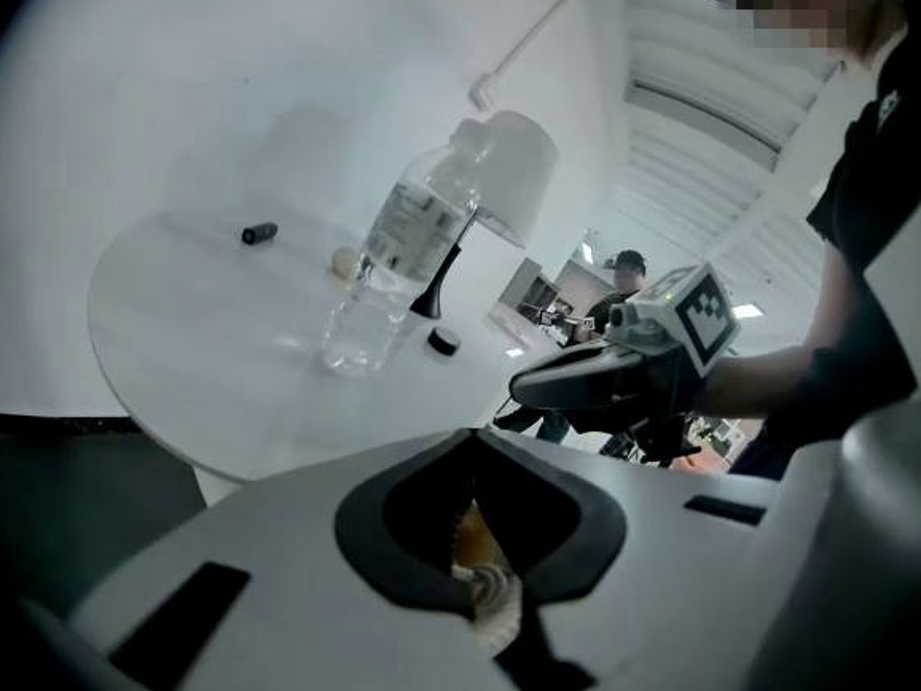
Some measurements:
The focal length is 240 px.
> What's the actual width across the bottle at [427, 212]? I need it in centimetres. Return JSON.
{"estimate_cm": 5.6}
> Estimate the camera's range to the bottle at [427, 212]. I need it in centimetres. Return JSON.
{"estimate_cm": 15.4}
